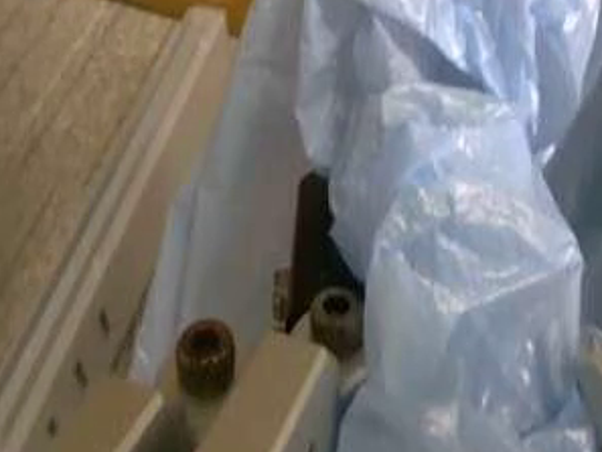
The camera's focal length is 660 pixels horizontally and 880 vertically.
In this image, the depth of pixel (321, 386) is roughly 8 cm.
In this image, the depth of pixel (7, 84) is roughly 64 cm.
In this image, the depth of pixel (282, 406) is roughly 8 cm.
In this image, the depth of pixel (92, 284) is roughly 45 cm.
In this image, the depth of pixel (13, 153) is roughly 60 cm.
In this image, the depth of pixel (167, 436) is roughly 9 cm.
